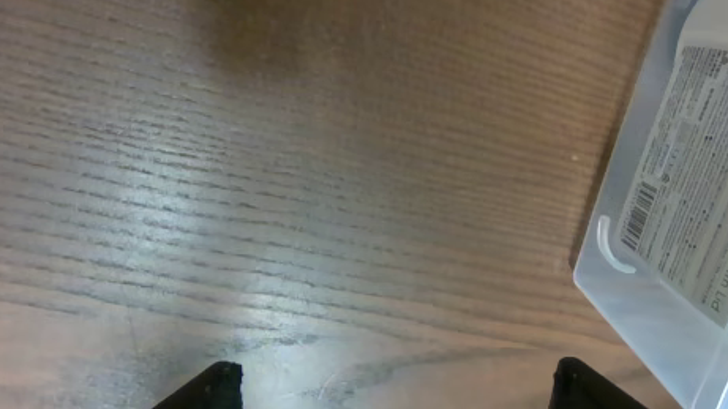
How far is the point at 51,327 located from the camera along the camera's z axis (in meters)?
0.196

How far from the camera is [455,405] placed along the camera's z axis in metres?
0.257

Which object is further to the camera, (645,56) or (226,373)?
(645,56)

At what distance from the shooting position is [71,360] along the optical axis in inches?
7.99

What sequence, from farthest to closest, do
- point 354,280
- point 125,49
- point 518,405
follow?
point 518,405
point 354,280
point 125,49

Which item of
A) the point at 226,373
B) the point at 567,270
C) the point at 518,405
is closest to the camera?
the point at 226,373

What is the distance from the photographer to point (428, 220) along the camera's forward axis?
0.690ft

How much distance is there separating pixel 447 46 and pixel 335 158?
0.188ft

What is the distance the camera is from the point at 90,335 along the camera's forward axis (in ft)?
0.657

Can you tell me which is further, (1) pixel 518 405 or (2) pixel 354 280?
(1) pixel 518 405

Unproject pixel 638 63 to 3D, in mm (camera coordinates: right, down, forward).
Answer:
(111, -57, 201)

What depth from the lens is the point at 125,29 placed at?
16.2cm

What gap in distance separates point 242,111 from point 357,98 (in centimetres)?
4.0

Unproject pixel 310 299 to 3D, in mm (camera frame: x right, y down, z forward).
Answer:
(-22, 39, 214)

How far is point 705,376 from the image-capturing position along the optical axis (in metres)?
0.143

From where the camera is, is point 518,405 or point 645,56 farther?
point 518,405

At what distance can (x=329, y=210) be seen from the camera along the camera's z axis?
20.0cm

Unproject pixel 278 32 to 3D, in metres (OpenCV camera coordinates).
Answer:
(-0.028, -0.056, 0.170)

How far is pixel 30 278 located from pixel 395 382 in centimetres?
15.5

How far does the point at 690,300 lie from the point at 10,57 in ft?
0.722

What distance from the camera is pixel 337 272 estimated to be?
21.1 centimetres

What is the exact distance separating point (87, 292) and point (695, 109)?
22.2cm
